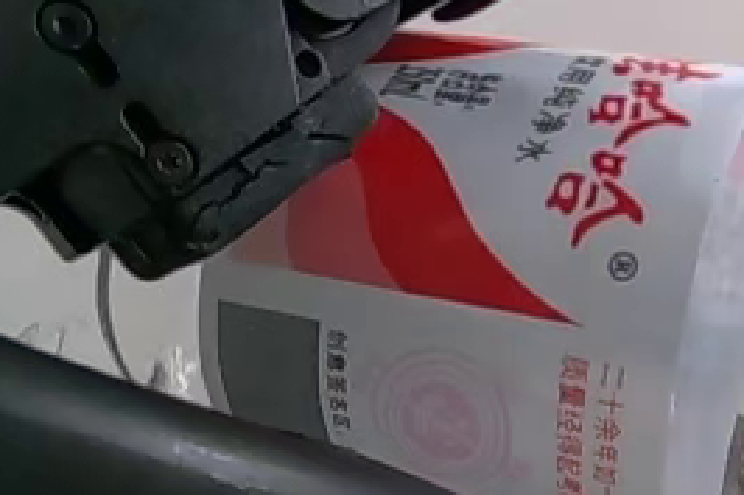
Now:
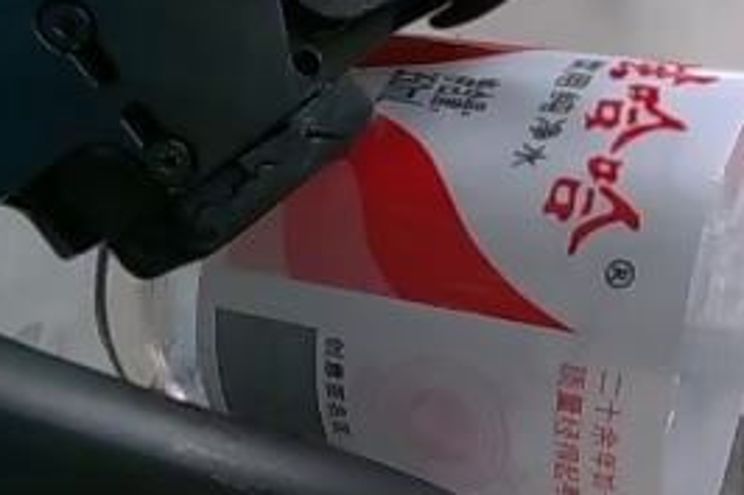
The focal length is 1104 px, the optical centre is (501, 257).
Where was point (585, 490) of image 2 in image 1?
moved
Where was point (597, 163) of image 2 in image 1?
moved
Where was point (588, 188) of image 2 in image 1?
moved
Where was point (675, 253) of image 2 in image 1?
moved
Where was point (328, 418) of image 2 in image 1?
moved
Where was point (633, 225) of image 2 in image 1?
moved
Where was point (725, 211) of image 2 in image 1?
moved
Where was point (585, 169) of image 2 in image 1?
moved
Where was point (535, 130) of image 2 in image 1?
moved
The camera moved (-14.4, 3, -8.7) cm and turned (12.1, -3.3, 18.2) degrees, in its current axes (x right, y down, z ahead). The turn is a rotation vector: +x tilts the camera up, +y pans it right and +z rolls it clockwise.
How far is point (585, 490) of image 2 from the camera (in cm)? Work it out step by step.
Match in image 1: it moved, so can't triangulate
Depth ≈ 9.4 cm
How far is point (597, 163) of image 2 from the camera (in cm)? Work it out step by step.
Match in image 1: it moved, so can't triangulate
Depth ≈ 9.4 cm
